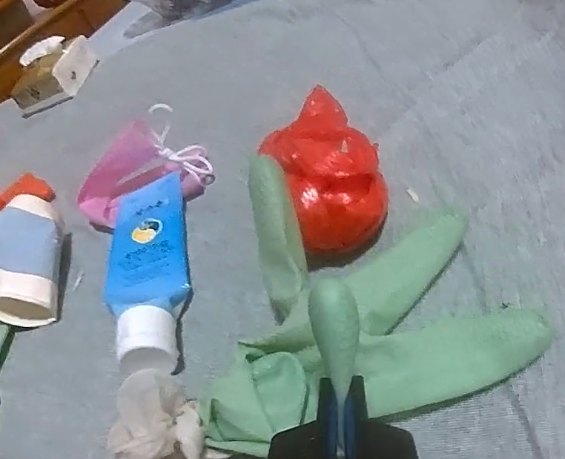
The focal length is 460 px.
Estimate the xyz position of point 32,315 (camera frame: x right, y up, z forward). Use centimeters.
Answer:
(-15.8, -4.9, 25.1)

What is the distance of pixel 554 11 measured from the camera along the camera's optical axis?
0.277m

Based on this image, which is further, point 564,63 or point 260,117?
point 260,117

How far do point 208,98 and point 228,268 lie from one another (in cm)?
20.1

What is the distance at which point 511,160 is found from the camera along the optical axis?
210 millimetres

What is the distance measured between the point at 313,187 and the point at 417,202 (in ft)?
0.191

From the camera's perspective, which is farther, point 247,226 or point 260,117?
point 260,117

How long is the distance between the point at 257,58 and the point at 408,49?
0.143 meters

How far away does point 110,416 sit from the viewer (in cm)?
19.4

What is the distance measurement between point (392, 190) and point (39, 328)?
230 mm

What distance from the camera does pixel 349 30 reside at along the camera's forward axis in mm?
373

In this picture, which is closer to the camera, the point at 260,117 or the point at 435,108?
the point at 435,108

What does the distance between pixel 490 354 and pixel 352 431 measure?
7.7 centimetres

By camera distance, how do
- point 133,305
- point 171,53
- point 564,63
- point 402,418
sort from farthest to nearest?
point 171,53, point 564,63, point 133,305, point 402,418

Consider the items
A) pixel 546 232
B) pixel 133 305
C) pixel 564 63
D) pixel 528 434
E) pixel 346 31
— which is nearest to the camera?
pixel 528 434

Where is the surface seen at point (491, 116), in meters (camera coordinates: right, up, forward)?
(0.118, 0.067, 0.237)

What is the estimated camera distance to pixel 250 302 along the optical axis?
20.9cm

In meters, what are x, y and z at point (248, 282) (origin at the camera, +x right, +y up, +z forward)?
(-0.017, -0.025, 0.218)

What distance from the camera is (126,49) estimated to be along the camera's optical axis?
0.591 metres

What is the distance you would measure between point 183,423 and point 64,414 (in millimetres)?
101

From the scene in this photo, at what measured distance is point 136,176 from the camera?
0.286 meters

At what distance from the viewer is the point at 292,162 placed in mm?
196

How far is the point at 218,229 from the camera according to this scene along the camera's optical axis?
0.253 metres
